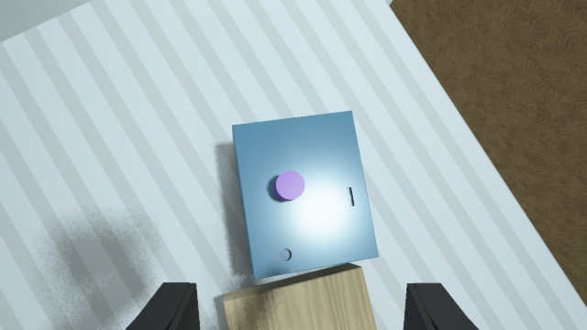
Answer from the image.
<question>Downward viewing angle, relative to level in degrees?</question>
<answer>78</answer>
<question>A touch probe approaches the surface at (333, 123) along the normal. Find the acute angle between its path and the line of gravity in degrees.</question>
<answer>0</answer>
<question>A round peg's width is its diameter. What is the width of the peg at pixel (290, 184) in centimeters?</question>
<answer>2.0</answer>
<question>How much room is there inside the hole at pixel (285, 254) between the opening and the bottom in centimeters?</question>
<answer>0.5</answer>
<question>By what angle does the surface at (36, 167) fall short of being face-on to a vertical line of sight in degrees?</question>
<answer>0</answer>
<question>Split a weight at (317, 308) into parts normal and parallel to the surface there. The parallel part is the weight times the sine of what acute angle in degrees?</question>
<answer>0</answer>
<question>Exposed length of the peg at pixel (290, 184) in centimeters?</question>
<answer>2.0</answer>
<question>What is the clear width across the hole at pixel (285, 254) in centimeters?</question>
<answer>0.9</answer>
